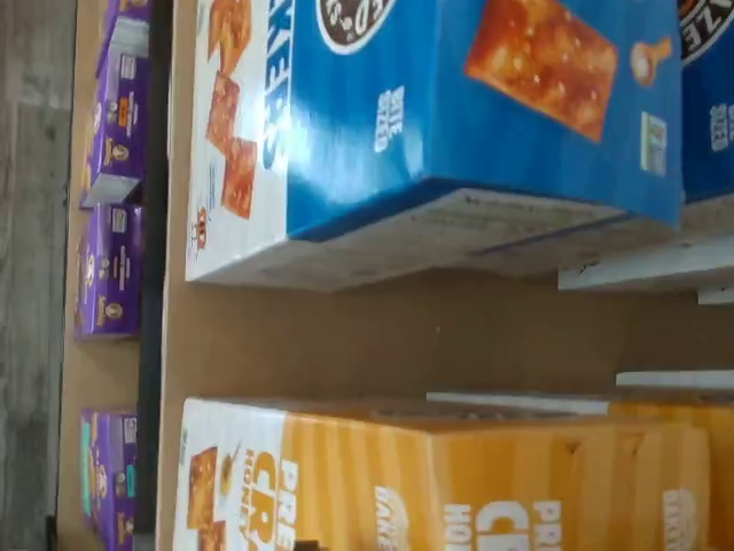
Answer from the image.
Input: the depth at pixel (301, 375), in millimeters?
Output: 344 mm
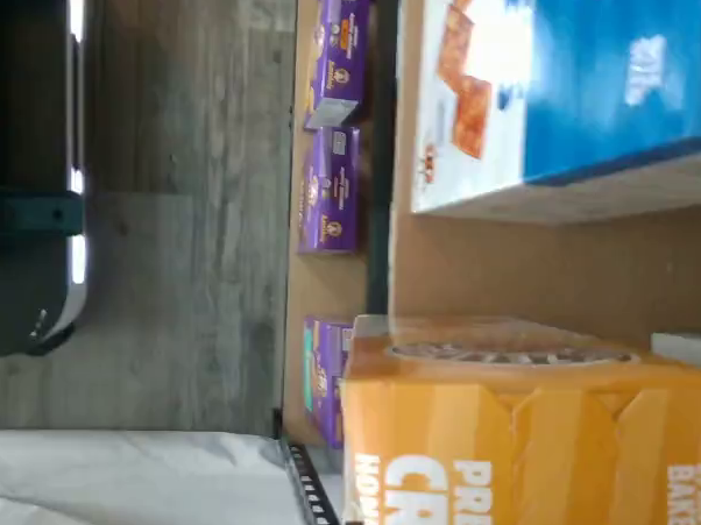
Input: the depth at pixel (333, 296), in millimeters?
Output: 1008 mm
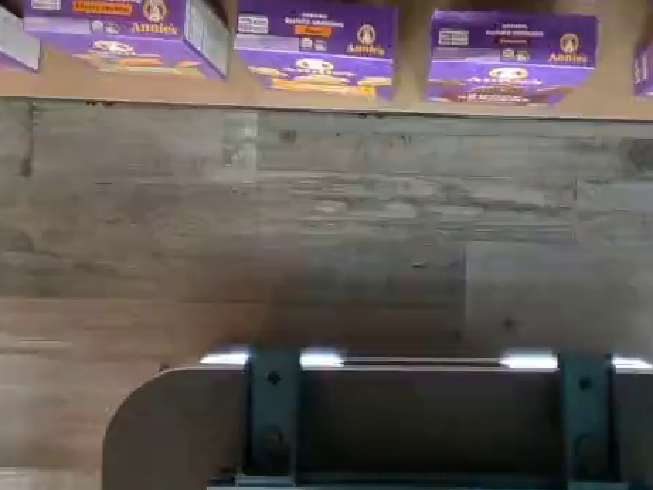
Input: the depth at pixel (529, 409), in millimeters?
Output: 672 mm
